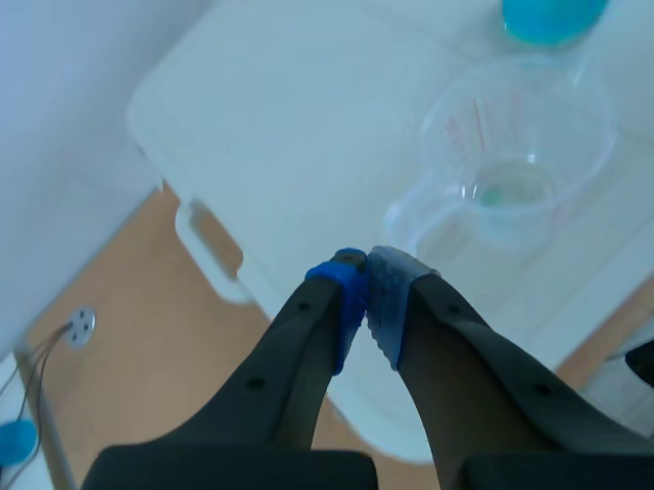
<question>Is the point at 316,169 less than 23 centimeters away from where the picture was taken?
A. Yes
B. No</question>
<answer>B.</answer>
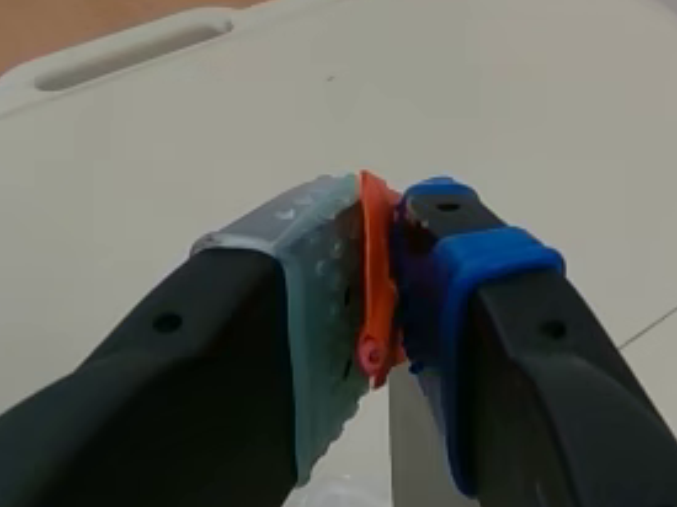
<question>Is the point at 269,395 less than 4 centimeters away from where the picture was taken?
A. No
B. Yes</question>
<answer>A.</answer>
